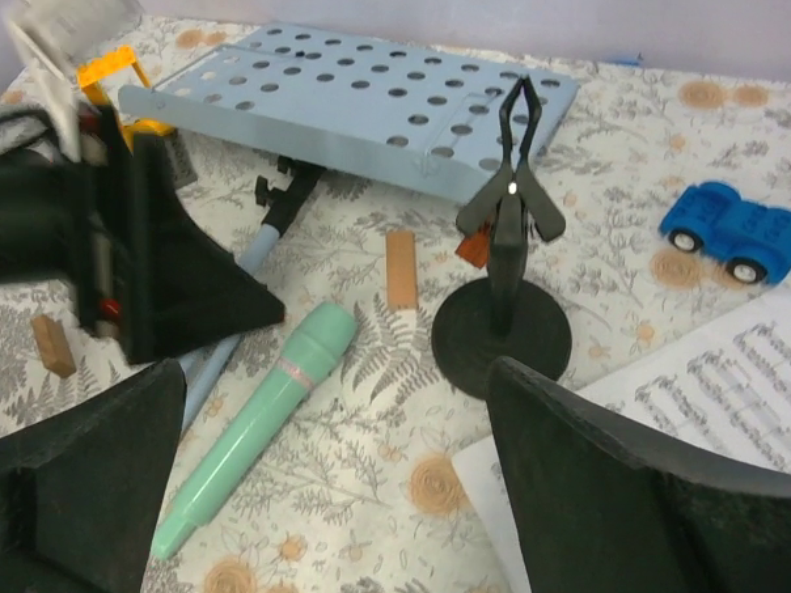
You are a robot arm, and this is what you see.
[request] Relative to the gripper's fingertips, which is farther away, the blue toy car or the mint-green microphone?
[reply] The blue toy car
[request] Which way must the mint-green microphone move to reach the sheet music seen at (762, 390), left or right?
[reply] Right
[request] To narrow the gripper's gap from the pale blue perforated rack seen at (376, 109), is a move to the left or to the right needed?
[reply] Right
